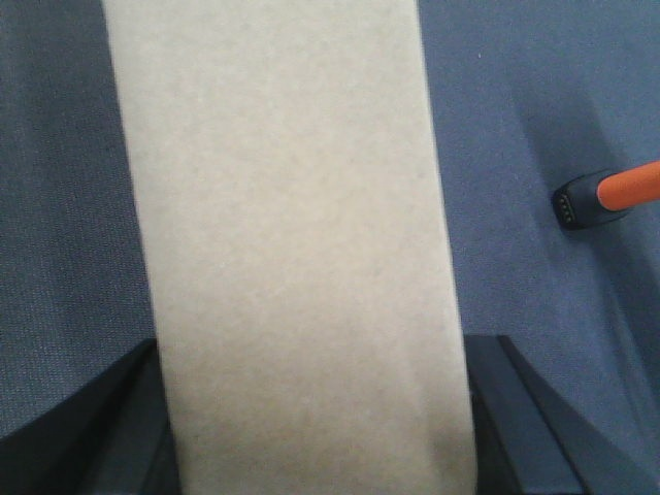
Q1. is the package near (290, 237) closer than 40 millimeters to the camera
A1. Nope

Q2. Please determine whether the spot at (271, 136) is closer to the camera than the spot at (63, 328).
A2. Yep

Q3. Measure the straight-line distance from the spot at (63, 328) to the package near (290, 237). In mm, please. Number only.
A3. 274

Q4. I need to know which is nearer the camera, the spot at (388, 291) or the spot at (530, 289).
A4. spot at (388, 291)

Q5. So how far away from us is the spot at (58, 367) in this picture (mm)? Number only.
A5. 298

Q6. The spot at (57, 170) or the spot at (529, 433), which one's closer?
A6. spot at (529, 433)

